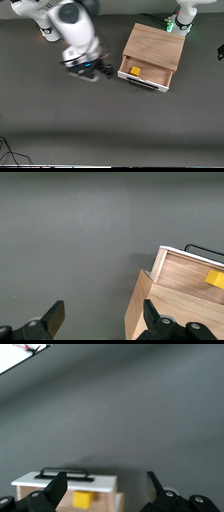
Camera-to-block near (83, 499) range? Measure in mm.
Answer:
423
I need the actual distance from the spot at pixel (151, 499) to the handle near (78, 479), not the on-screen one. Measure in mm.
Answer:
352
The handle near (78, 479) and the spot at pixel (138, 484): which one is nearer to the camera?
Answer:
handle near (78, 479)
